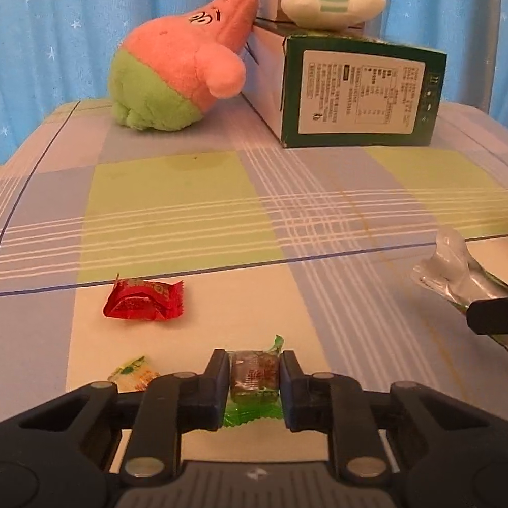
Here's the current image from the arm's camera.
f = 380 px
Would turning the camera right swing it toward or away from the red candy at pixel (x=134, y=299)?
away from
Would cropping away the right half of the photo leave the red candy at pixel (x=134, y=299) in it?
yes
